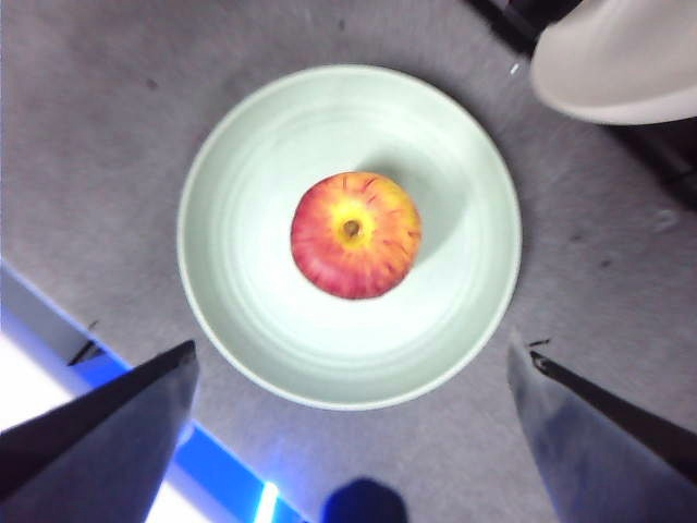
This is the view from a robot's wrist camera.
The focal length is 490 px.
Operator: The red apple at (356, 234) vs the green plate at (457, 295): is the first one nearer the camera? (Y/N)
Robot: Y
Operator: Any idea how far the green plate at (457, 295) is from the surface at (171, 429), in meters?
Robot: 0.221 meters
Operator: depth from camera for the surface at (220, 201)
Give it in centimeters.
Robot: 29.7 centimeters
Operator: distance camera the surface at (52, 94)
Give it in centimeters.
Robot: 30.7 centimeters
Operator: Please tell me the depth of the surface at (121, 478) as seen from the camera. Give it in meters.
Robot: 0.092 meters
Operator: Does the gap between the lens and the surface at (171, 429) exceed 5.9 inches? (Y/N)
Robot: N
